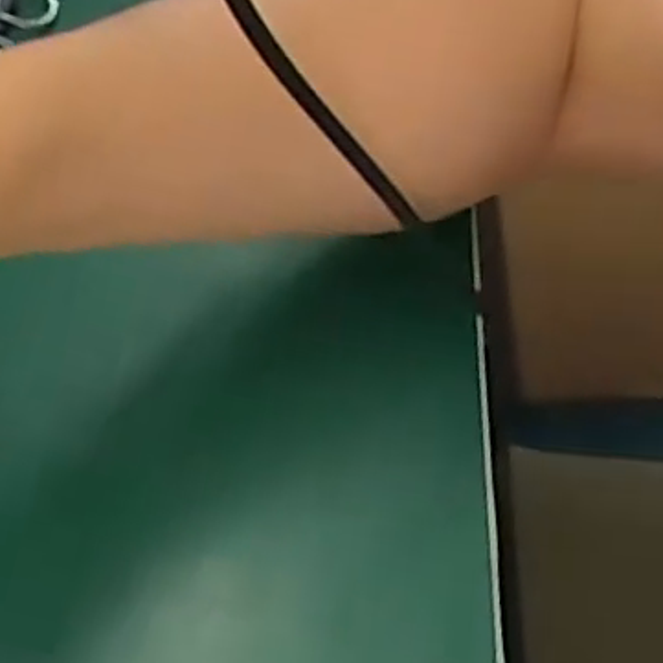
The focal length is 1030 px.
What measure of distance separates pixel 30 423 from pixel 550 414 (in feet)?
2.188

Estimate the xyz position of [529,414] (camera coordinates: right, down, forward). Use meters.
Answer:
(0.175, 0.070, 0.964)

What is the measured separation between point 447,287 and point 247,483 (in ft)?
0.340

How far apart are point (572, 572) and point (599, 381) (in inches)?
15.84

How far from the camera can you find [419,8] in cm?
32.5

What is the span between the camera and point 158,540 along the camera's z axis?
1.255 feet

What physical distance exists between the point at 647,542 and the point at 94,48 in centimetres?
43.3

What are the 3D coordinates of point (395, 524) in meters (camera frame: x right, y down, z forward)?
(0.022, 0.067, 0.386)

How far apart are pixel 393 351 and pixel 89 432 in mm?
117

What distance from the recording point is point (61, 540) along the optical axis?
14.79 inches

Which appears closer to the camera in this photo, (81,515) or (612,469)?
(81,515)

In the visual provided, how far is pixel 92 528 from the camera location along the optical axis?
37.8cm

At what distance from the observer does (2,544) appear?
369mm

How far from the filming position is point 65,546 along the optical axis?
37.6 cm

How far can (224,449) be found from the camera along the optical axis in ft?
1.271

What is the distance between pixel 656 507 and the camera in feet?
1.860

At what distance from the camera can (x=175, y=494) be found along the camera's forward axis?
1.262 ft

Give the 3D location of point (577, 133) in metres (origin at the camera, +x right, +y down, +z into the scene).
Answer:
(0.081, -0.066, 0.341)
